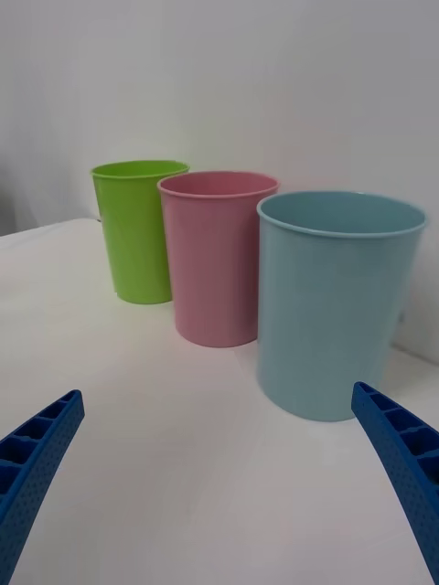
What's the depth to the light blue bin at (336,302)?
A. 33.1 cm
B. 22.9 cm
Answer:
A
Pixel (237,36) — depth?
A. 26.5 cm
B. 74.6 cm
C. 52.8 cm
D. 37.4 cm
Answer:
C
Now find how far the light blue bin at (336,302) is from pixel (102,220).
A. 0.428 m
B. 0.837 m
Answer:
A
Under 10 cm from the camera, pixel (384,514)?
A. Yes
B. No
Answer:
B
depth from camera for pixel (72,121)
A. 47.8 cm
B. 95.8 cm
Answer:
B
